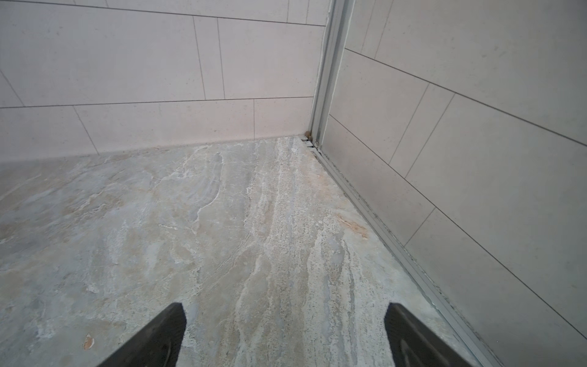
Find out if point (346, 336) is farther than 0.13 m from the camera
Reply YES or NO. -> YES
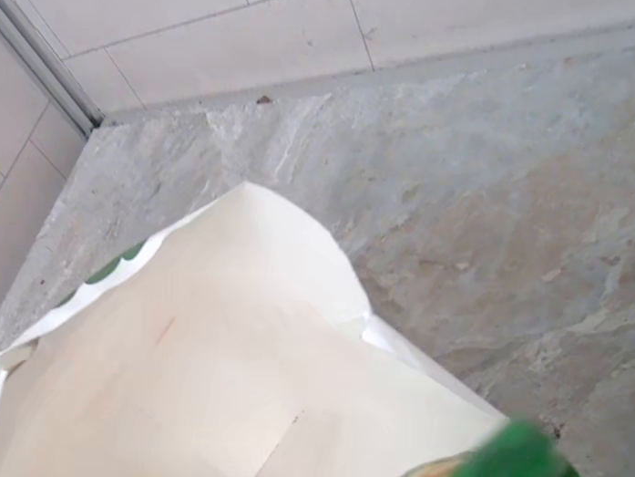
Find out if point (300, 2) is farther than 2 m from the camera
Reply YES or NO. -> NO
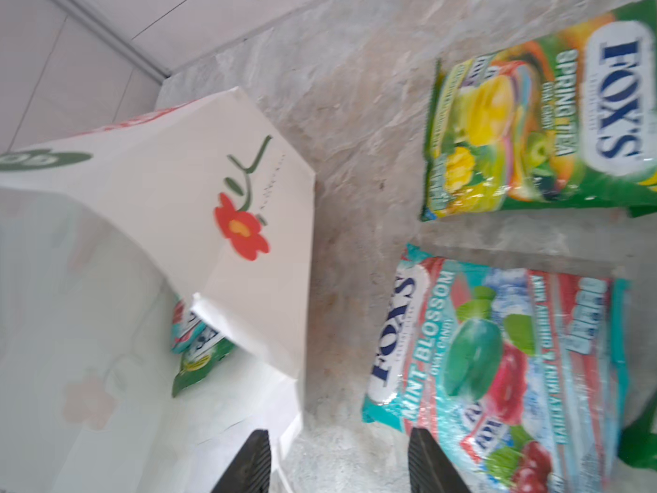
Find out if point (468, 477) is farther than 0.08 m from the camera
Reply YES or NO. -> YES
